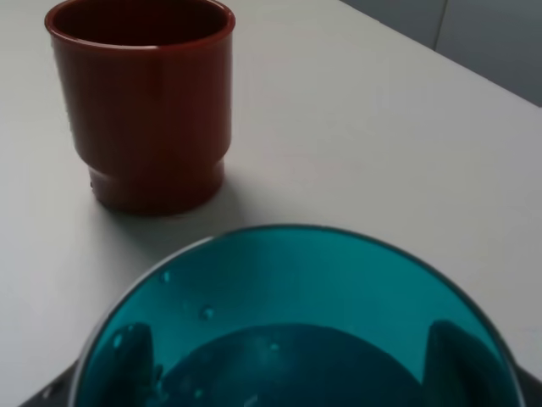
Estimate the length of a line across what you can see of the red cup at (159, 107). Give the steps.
Physical size ≈ 7.4 cm
Opposite edges: (67, 107), (230, 107)
Size in pixels = 230 - 67 = 163 px
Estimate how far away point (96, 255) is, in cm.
24.0
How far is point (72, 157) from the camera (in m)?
0.301
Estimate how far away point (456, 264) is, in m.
0.252
